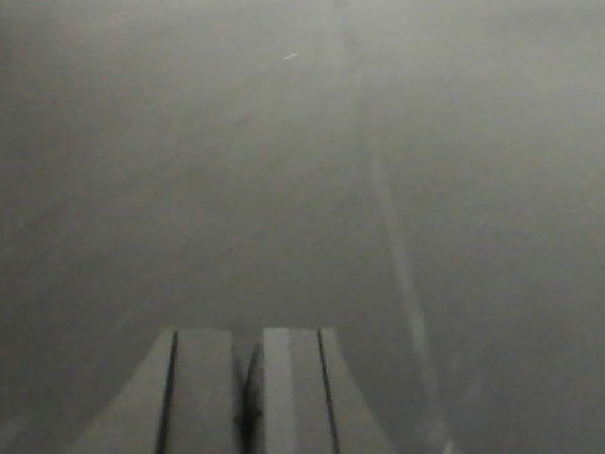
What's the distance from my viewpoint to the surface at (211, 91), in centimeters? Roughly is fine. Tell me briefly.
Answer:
The surface at (211, 91) has a depth from the camera of 52 cm.
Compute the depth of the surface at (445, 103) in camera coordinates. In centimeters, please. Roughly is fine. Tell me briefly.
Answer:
The camera sees the surface at (445, 103) at a depth of 49 cm.
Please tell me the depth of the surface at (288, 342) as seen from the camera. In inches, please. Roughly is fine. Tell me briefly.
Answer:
The camera is separated from the surface at (288, 342) by 4 in.
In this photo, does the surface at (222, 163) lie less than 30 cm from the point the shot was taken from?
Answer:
no
